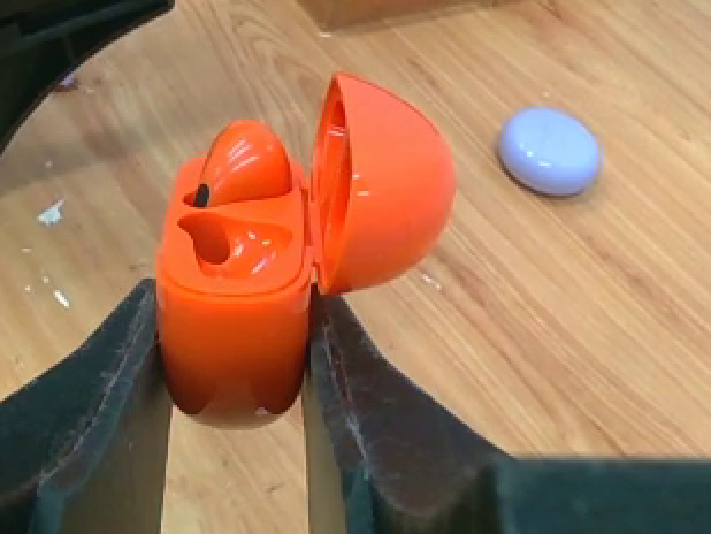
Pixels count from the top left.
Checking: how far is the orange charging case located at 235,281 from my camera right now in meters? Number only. 0.112
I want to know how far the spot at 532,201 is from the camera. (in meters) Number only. 0.434
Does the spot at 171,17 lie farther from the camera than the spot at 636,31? No
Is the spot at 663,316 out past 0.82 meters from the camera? No
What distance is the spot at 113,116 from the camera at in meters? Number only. 0.397
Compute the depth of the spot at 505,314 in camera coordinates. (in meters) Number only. 0.385
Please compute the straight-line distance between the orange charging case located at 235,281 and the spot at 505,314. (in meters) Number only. 0.284
